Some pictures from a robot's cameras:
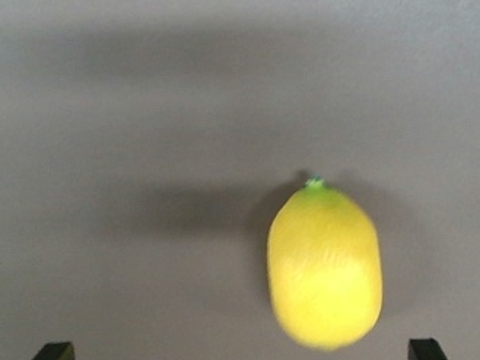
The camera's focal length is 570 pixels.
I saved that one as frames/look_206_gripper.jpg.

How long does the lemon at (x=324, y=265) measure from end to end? 0.09 m.
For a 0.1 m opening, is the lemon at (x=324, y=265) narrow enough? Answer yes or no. Yes.
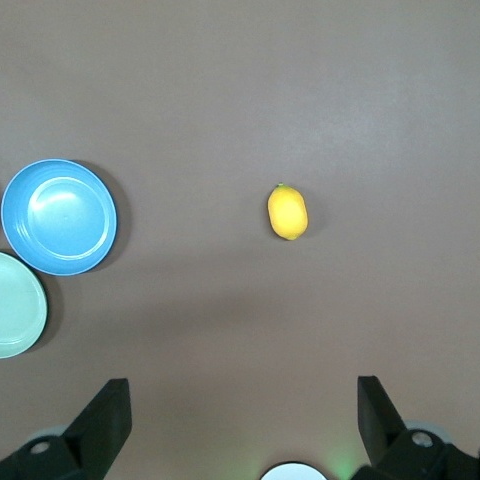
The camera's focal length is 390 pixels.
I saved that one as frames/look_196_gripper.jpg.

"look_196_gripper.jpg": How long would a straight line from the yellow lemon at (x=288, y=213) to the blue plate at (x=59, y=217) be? 0.39 m.
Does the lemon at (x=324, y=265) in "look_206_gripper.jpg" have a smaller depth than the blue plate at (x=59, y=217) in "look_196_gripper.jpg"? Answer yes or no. Yes.
